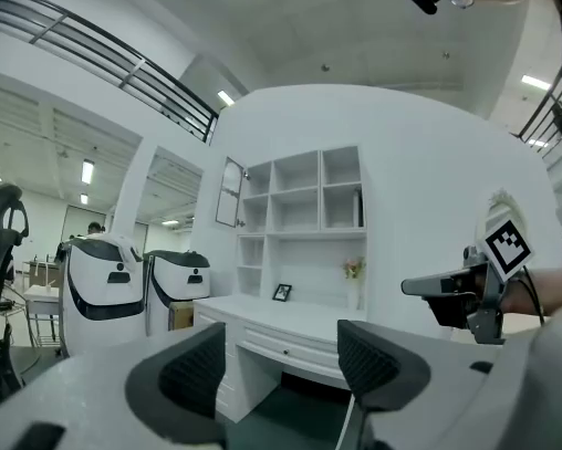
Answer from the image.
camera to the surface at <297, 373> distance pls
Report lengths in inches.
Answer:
40.3 in.
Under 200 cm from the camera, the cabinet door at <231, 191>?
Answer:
Yes.
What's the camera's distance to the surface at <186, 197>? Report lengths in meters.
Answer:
3.810 m.
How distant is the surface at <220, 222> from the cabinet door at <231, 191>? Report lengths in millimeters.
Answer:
289 mm.
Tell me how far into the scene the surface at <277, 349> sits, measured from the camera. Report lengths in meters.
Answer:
0.624 m.
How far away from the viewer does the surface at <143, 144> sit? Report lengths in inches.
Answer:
62.1 in.
